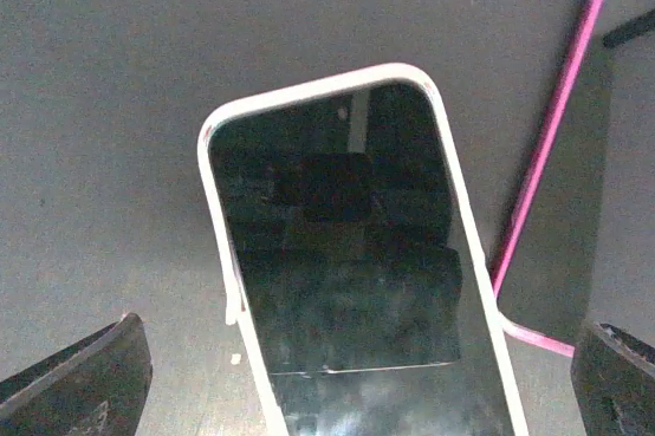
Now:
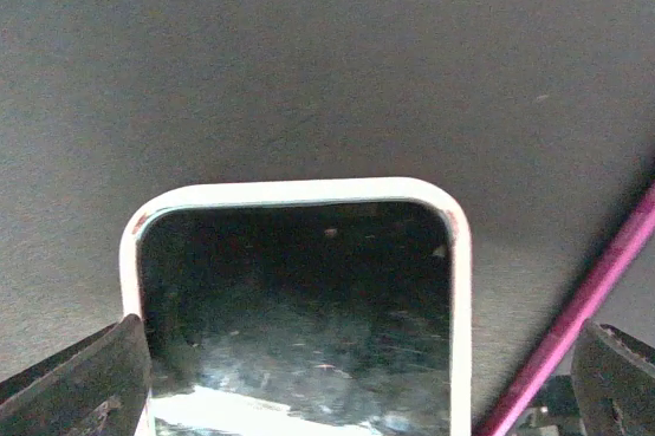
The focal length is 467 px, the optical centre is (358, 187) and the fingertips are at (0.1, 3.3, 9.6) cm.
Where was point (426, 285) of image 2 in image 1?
[422, 140]
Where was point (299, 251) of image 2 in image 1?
[324, 129]
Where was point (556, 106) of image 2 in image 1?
out of view
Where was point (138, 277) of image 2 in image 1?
[214, 178]
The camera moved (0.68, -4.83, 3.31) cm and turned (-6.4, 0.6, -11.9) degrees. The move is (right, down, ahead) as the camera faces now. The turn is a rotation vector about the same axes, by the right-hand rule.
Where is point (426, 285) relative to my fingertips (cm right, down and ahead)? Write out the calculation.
Match in image 1: (422, 140)
Lens distortion: small
Corrected for the turn = (422, 140) rotated by (6.4, -0.6, 11.9) degrees = (432, 101)
Disparity in y = 101 − 285 = -184 px
Pixels from centre = 101 − 187 = -86 px
Depth = (focal length × move down − pixels from centre × move ahead) / disparity = (467 × (-4.83) − (-86) × 3.31) / (-184) = (-2255.61 − (-284.66)) / (-184) = -1970.95 / (-184) = 10.7 cm
Right of the camera = (x − centre x) × depth / focal length = (426 − 358) × 10.7 / 467 = 1.6 cm
Down from the camera = (y − centre y) × depth / focal length = (285 − 187) × 10.7 / 467 = 2.2 cm
From the fingertips = (right, down, depth) − fingertips = (1.6, 2.2, 10.7) − (0.1, 3.3, 9.6) = (1.5, -1.1, 1.1) cm
Would closing now pinch that exact spot? no
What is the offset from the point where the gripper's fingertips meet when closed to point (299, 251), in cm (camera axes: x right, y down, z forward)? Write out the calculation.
Match in image 1: (324, 129)
Lens distortion: small
Corrected for the turn = (324, 129) rotated by (6.4, -0.6, 11.9) degrees = (337, 69)
Disparity in y = 69 − 251 = -182 px
Pixels from centre = 69 − 187 = -118 px
Depth = (focal length × move down − pixels from centre × move ahead) / disparity = (467 × (-4.83) − (-118) × 3.31) / (-182) = (-2255.61 − (-390.58)) / (-182) = -1865.03 / (-182) = 10.2 cm
Right of the camera = (x − centre x) × depth / focal length = (299 − 358) × 10.2 / 467 = -1.3 cm
Down from the camera = (y − centre y) × depth / focal length = (251 − 187) × 10.2 / 467 = 1.4 cm
From the fingertips = (right, down, depth) − fingertips = (-1.3, 1.4, 10.2) − (0.1, 3.3, 9.6) = (-1.4, -1.9, 0.6) cm
Would closing now pinch that exact spot? maybe
